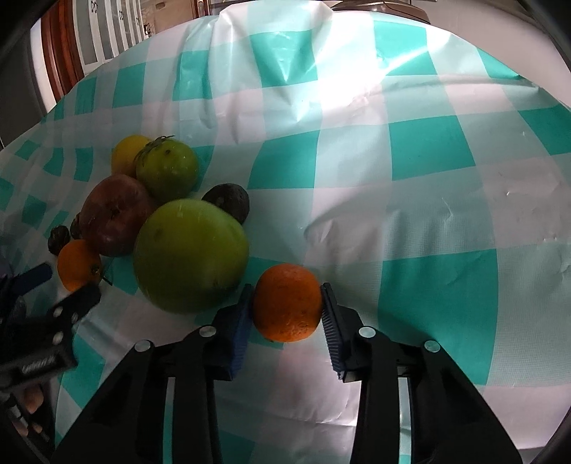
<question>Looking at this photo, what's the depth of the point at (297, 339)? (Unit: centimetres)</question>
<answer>Roughly 10.2 centimetres.</answer>
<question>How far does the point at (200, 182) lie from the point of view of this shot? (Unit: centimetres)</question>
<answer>Roughly 19.7 centimetres.</answer>
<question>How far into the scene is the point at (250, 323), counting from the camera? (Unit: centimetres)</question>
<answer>Roughly 10.0 centimetres.</answer>
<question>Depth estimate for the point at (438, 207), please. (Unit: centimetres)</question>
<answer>Roughly 8.0 centimetres.</answer>
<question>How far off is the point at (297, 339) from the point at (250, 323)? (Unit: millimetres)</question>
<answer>Roughly 25 millimetres.</answer>
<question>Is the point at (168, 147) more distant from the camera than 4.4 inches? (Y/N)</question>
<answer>Y.</answer>
